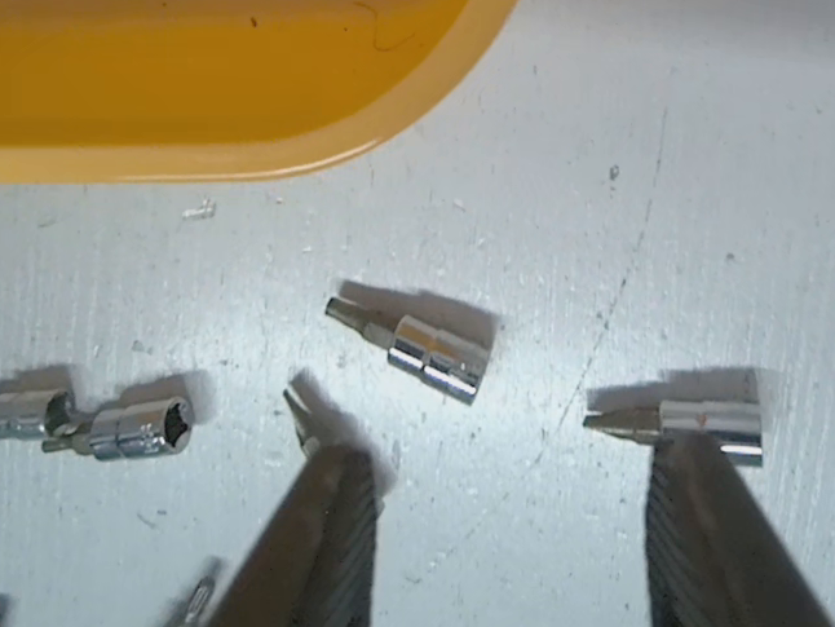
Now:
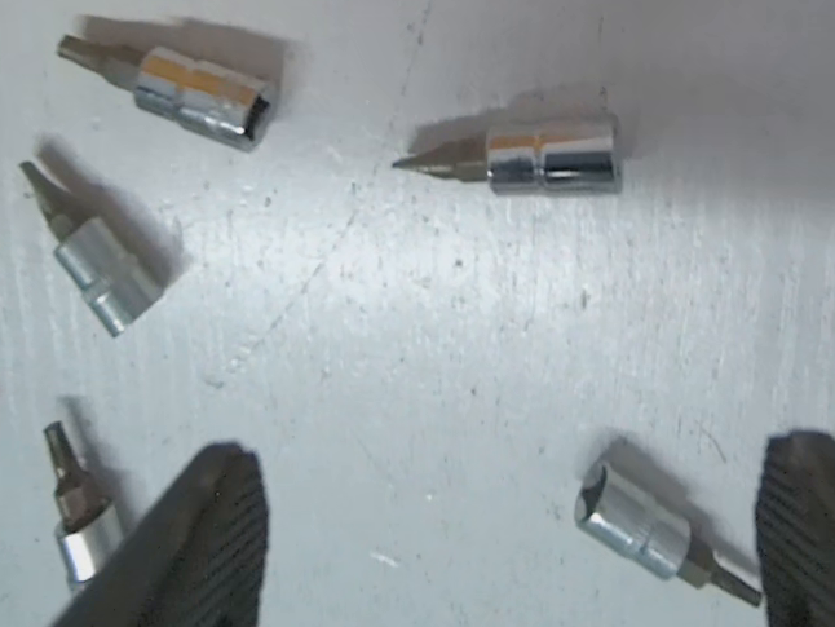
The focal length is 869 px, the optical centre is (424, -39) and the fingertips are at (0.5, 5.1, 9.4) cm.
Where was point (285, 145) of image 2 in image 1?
[493, 397]
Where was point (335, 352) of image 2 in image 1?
[515, 563]
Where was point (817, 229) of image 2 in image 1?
out of view
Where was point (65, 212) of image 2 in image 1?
[309, 431]
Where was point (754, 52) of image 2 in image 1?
out of view
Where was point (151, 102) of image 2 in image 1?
[400, 360]
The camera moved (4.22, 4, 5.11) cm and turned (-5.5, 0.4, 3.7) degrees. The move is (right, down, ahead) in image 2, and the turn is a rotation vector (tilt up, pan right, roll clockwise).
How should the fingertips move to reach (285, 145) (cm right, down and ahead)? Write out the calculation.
In image 1: (493, 397)
Lens distortion: small
Without the rotation = (493, 397) rotated by (5.5, -0.4, -3.7) degrees = (508, 292)
Shift in x = 508 − 285 = 223 px
Pixels from centre = 508 − 424 = 84 px
Depth = (focal length × move right − pixels from centre × move ahead) / shift = (869 × 4.22 − 84 × 5.11) / 223 = (3667.18 − 429.24) / 223 = 3237.94 / 223 = 14.5 cm
Right of the camera ≈ -2.3 cm
Down from the camera ≈ 2.9 cm
Offset = (right, down, depth) − fingertips = (-2.3, 2.9, 14.5) − (0.5, 5.1, 9.4) = (-2.8, -2.2, 5.1) cm
If I closed now, would that point be between the fingertips? no
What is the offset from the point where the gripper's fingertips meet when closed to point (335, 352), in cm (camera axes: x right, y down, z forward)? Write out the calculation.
In image 1: (515, 563)
Lens distortion: small
Without the rotation = (515, 563) rotated by (5.5, -0.4, -3.7) degrees = (538, 440)
Shift in x = 538 − 335 = 203 px
Pixels from centre = 538 − 424 = 114 px
Depth = (focal length × move right − pixels from centre × move ahead) / shift = (869 × 4.22 − 114 × 5.11) / 203 = (3667.18 − 582.54) / 203 = 3084.64 / 203 = 15.2 cm
Right of the camera ≈ -1.6 cm
Down from the camera ≈ 6.4 cm
Offset = (right, down, depth) − fingertips = (-1.6, 6.4, 15.2) − (0.5, 5.1, 9.4) = (-2.1, 1.3, 5.8) cm
If I closed now, would that point be between the fingertips? no
